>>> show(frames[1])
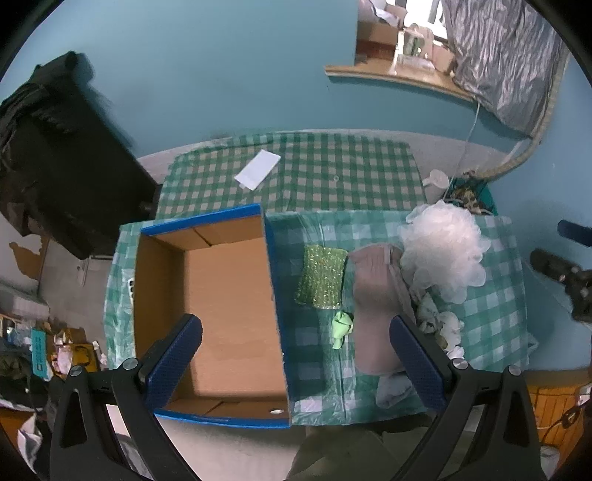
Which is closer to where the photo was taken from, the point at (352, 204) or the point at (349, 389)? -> the point at (349, 389)
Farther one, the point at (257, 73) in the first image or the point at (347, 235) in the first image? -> the point at (257, 73) in the first image
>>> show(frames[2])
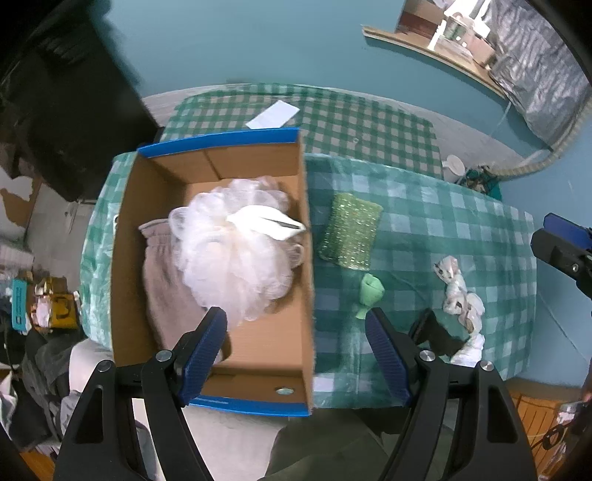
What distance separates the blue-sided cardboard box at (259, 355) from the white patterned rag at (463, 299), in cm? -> 31.2 centimeters
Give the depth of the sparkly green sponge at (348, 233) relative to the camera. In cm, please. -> 31.0 centimeters
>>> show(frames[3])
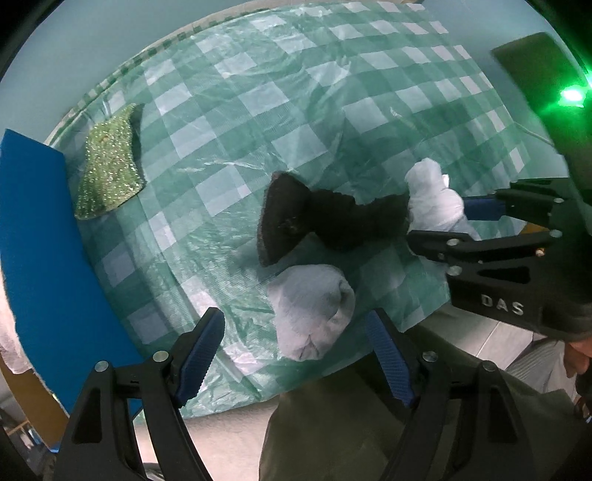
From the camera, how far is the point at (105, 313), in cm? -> 14.4 centimeters
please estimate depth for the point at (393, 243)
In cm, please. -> 16.8 centimeters
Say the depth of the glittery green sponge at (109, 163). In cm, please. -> 14.6 centimeters
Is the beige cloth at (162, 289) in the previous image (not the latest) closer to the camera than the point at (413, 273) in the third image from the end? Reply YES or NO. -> YES
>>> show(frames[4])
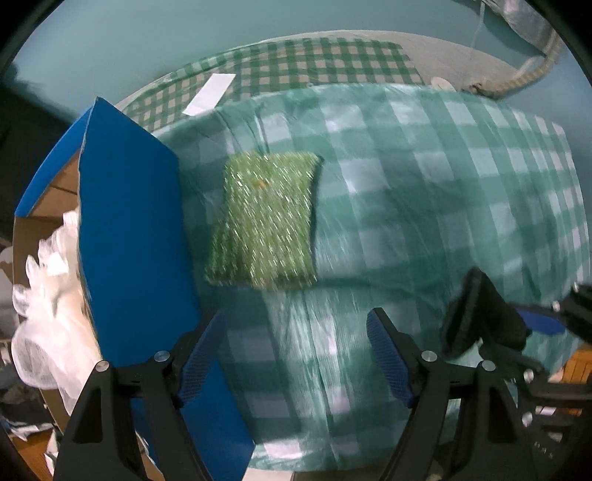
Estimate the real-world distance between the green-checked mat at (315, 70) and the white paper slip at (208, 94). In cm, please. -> 34.6 centimeters
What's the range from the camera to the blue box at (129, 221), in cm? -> 11.1 centimeters
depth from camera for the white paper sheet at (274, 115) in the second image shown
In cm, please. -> 76.3 centimeters
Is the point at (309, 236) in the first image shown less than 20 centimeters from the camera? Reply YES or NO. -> NO
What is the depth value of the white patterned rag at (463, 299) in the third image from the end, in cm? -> 26.9 centimeters
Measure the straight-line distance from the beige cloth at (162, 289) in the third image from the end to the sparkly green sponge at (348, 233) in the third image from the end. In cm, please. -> 26.1 centimeters
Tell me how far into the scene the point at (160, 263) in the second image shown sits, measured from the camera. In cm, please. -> 25.1 centimeters
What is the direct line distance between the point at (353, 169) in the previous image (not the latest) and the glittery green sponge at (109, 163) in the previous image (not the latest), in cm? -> 21.9 centimeters
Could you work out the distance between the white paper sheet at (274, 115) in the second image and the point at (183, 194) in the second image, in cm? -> 61.5 centimeters
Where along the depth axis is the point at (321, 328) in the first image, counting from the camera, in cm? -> 35.3 centimeters
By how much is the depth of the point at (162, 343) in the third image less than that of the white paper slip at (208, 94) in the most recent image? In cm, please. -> 40.9 centimeters
